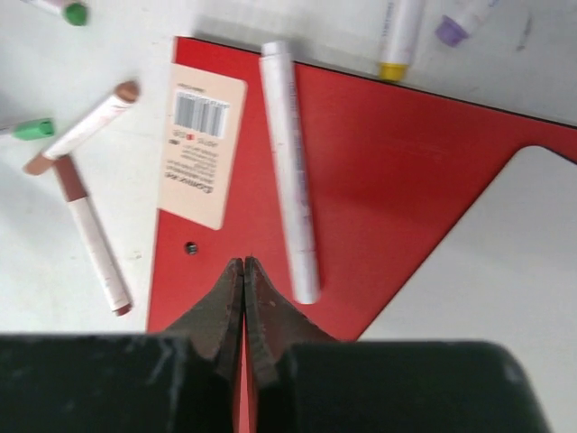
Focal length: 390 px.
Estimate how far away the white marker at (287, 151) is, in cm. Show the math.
Physical size ≈ 12.4 cm
Edge pixels: (274, 41), (305, 303)
Size in the image = √((305 - 274)² + (303 - 41)²) = 264 px
Distance from the camera = focal length · physical size / size in the image = 390 · 12.4 / 264 = 18.3 cm
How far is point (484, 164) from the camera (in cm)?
15.3
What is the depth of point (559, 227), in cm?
14.8
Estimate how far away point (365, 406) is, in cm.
3.0
